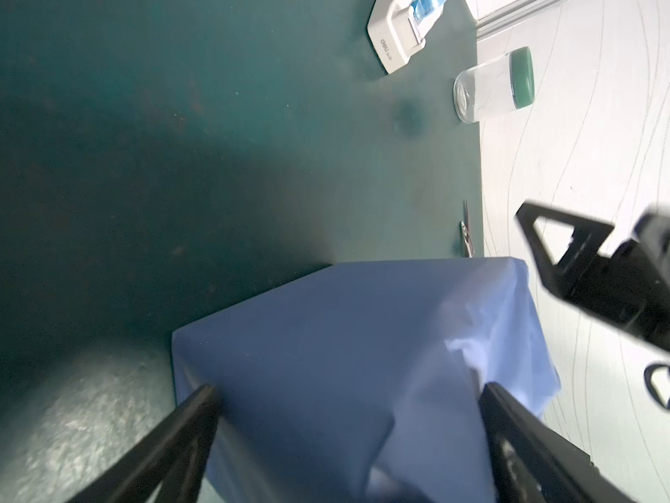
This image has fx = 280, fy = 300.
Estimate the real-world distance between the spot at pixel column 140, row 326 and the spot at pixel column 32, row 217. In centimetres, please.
Roughly 5.5 cm.
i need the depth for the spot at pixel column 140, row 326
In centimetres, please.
Roughly 13.3 cm from the viewpoint.
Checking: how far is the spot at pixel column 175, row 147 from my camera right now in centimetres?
The camera is 14.5 cm from the spot at pixel column 175, row 147.
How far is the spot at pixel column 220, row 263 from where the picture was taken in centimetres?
That's 16.1 cm.
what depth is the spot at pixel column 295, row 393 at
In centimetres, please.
I'd estimate 8.5 cm.
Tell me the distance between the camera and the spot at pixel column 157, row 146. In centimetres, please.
Its depth is about 13.9 cm.
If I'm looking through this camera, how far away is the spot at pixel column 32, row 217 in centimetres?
Depth: 10.8 cm.
